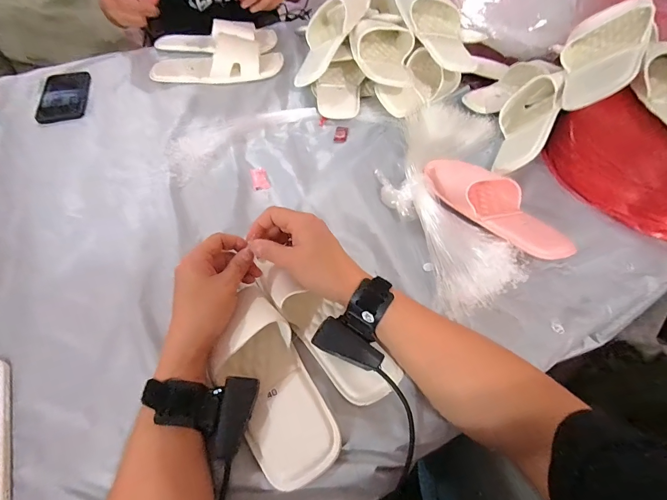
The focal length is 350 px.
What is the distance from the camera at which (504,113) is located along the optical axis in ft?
2.03

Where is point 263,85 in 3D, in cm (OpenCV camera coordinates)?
(-14.2, -33.7, 71.5)

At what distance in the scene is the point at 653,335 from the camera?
0.62m

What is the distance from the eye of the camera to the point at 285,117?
654 mm

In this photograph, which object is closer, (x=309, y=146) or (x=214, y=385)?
(x=214, y=385)

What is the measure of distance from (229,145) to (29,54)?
1.38 meters

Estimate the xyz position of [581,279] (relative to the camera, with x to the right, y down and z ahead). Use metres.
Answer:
(0.323, 0.038, 0.454)

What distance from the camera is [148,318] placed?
40.9 cm

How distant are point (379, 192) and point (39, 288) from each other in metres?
0.46

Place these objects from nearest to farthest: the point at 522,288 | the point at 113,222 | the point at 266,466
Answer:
the point at 266,466 → the point at 522,288 → the point at 113,222

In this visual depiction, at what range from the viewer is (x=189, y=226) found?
48.6 centimetres

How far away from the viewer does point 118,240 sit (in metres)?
0.48

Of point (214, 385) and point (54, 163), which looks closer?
point (214, 385)

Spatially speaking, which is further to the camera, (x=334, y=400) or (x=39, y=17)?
(x=39, y=17)

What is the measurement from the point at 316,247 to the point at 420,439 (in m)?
0.22

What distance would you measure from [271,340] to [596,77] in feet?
1.87

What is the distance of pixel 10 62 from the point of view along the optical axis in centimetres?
136.7

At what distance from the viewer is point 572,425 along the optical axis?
71.4 cm

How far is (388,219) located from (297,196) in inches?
5.44

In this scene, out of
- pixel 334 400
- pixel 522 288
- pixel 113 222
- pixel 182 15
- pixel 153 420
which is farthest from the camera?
pixel 182 15

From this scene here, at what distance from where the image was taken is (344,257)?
0.36 m

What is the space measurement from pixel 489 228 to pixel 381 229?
141 mm

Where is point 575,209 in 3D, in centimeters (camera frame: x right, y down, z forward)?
(35.4, -5.9, 51.2)
